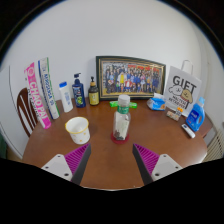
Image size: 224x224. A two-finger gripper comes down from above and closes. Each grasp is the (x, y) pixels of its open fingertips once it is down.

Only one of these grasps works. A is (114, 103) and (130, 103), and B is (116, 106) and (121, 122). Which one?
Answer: A

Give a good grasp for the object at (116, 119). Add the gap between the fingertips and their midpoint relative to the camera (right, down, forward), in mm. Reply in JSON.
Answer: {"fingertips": [[112, 103], [135, 109]], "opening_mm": 76, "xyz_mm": [35, -17, 273]}

